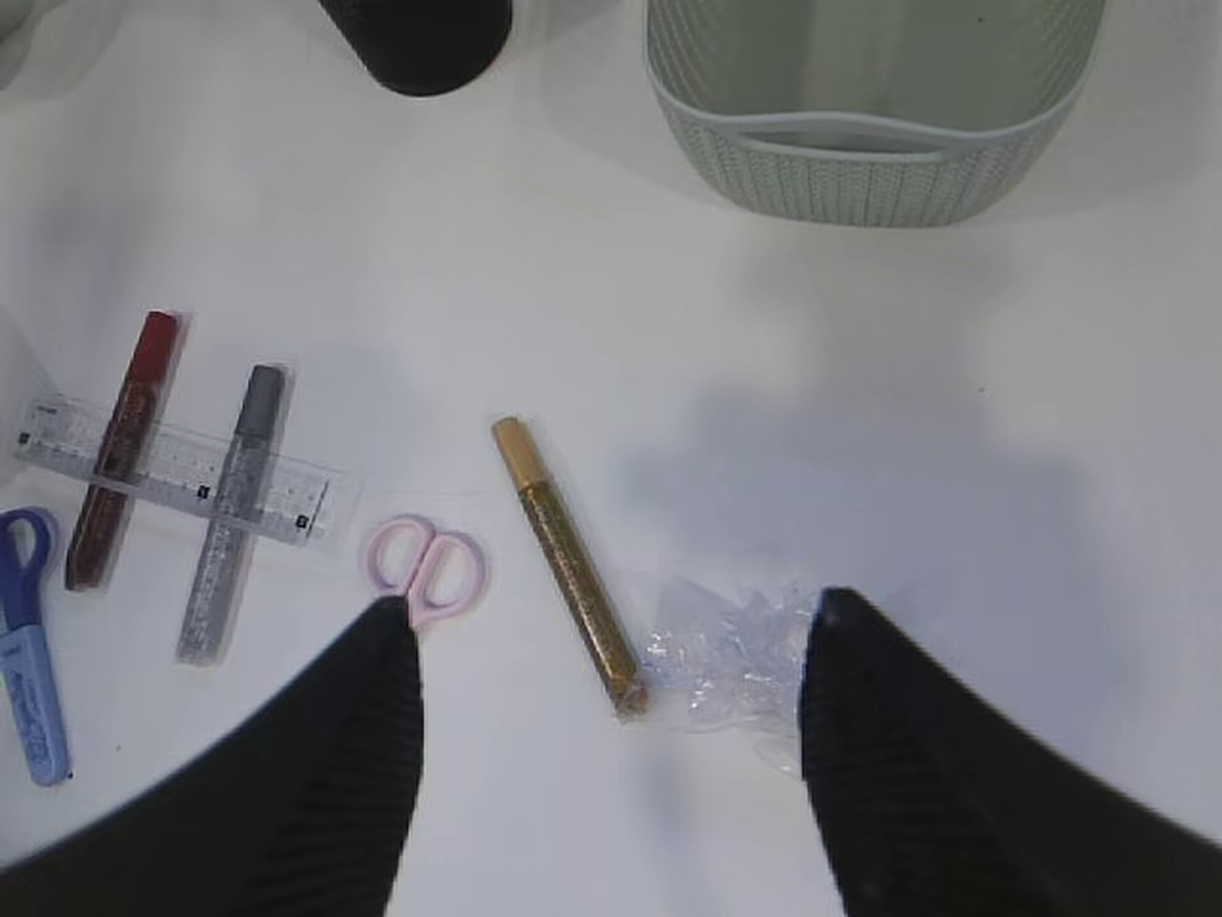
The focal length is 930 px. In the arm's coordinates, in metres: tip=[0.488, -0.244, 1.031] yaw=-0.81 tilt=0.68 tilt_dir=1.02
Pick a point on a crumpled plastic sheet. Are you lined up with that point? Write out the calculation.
Crumpled plastic sheet: at (734, 660)
Where the gripper would land if lowered straight down: (728, 626)
Gap right in the image ~ 0.002 m
Gap up in the image ~ -0.013 m
Image right, in the arm's axes = (cos(yaw), sin(yaw)) = (cos(-0.81), sin(-0.81)) = (0.689, -0.724)
Image up, in the arm's axes = (-sin(yaw), cos(yaw)) = (0.724, 0.689)
Move = gap right * image right + gap up * image up = 0.002 * (0.689, -0.724) + (-0.013) * (0.724, 0.689) = (-0.008, -0.010) m
Goal = tip + move = (0.488, -0.244) + (-0.008, -0.010) = (0.480, -0.254) m
Length of the move = sqrt((-0.008)**2 + (-0.010)**2) = 0.013 m
Lined up (within 0.02 m)? 0.013 < 0.02, so yes
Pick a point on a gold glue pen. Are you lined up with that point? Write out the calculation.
Gold glue pen: at (566, 566)
Where the gripper would land if lowered straight down: (728, 626)
Gap right in the image ~ -0.061 m
Gap up in the image ~ 0.024 m
Image right, in the arm's axes = (cos(yaw), sin(yaw)) = (cos(-0.81), sin(-0.81)) = (0.689, -0.724)
Image up, in the arm's axes = (-sin(yaw), cos(yaw)) = (0.724, 0.689)
Move = gap right * image right + gap up * image up = -0.061 * (0.689, -0.724) + 0.024 * (0.724, 0.689) = (-0.025, 0.061) m
Goal = tip + move = (0.488, -0.244) + (-0.025, 0.061) = (0.463, -0.183) m
Length of the move = sqrt((-0.025)**2 + 0.061**2) = 0.066 m
Lined up (within 0.02 m)? 0.066 >= 0.02, so no
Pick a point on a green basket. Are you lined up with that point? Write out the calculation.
Green basket: at (871, 86)
Where the gripper would land if lowered straight down: (728, 626)
Gap right in the image ~ 0.069 m
Gap up in the image ~ 0.224 m
Image right, in the arm's axes = (cos(yaw), sin(yaw)) = (cos(-0.81), sin(-0.81)) = (0.689, -0.724)
Image up, in the arm's axes = (-sin(yaw), cos(yaw)) = (0.724, 0.689)
Move = gap right * image right + gap up * image up = 0.069 * (0.689, -0.724) + 0.224 * (0.724, 0.689) = (0.210, 0.104) m
Goal = tip + move = (0.488, -0.244) + (0.210, 0.104) = (0.698, -0.140) m
Length of the move = sqrt(0.210**2 + 0.104**2) = 0.234 m
Lined up (within 0.02 m)? 0.234 >= 0.02, so no
